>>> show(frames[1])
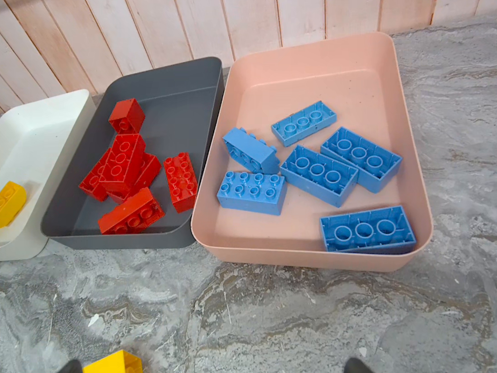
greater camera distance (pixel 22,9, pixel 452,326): pixel 22,9
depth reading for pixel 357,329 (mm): 234
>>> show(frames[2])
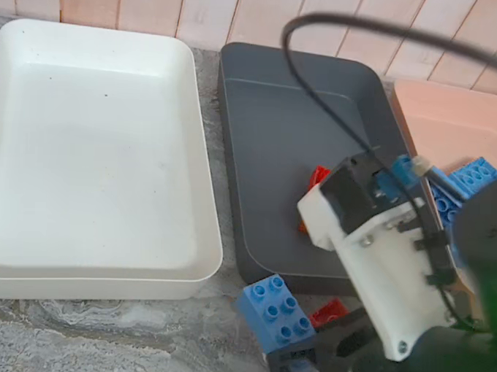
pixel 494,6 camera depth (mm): 660
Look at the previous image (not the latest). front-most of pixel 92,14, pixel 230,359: pixel 230,359
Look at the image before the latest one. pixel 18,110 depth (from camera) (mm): 492
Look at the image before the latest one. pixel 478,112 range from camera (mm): 333
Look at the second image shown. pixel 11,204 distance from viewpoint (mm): 385
